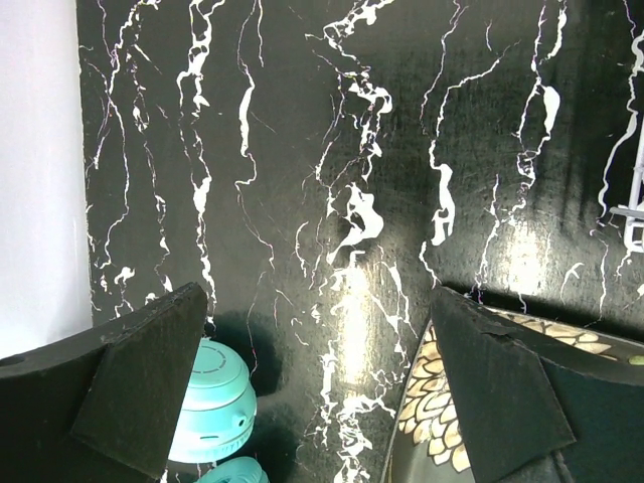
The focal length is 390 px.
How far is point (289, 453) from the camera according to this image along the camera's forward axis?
0.312 meters

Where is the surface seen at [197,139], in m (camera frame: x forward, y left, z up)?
(0.295, 0.095, 0.080)

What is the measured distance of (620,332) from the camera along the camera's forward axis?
23.9 cm

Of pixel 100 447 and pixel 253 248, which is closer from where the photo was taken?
pixel 100 447

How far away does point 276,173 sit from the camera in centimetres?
28.2

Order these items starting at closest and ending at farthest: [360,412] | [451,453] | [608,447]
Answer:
[608,447], [451,453], [360,412]

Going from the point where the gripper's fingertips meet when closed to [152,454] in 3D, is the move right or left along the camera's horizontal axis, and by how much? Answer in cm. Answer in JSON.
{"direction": "left", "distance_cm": 4.4}

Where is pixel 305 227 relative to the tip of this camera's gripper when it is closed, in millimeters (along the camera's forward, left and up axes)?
(133, 11, 32)

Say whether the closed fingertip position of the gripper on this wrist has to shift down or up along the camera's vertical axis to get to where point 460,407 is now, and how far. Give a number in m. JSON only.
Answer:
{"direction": "down", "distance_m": 0.031}

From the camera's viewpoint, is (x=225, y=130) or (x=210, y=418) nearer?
(x=210, y=418)

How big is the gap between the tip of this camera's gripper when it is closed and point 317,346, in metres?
0.154

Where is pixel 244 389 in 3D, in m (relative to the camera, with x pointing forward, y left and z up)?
(0.268, 0.054, -0.099)

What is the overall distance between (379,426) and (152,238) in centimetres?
23.0

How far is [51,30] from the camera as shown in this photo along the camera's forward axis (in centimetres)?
30.6

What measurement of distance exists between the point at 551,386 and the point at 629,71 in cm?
23.2

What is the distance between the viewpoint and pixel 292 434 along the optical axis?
0.309 meters

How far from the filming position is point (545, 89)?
0.231m

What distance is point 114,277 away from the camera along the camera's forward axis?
1.091ft

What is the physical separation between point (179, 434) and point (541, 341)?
8.80 inches

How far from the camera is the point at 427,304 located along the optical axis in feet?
0.877

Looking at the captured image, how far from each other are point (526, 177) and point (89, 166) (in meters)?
0.332

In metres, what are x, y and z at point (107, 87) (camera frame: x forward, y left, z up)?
(0.309, 0.172, 0.126)

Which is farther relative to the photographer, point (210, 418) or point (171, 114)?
point (171, 114)

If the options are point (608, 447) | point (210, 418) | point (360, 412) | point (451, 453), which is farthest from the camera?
point (360, 412)

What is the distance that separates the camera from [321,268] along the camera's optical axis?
0.283 metres

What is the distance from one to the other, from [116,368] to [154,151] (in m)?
0.258

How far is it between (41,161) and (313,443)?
1.021 feet
